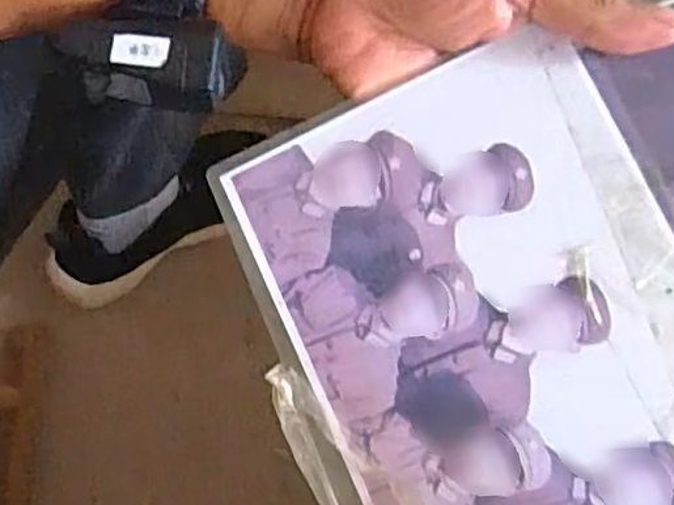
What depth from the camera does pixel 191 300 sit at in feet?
2.750

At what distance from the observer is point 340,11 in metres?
0.311

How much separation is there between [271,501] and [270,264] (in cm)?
53.8

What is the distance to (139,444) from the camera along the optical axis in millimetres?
801

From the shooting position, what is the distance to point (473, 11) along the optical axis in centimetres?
29.9

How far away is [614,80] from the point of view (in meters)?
0.319

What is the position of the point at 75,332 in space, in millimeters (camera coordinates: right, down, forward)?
(-297, 91, 811)

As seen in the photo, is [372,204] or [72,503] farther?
[72,503]

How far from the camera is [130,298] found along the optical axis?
2.716 feet

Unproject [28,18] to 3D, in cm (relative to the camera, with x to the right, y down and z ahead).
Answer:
(-13.7, -10.5, 32.1)

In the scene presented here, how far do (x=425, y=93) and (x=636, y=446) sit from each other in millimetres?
159

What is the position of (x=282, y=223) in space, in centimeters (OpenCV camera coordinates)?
(-2.4, -1.3, 32.5)

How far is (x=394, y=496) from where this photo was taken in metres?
0.313

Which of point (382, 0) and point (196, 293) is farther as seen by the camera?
point (196, 293)

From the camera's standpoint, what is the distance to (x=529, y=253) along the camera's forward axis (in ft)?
1.026

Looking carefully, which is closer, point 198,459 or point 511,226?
point 511,226

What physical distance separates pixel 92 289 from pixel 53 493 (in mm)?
228

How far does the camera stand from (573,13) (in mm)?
301

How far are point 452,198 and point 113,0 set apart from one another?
6.50 inches

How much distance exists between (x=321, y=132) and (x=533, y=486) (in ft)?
0.546

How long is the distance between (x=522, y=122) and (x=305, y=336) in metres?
0.121
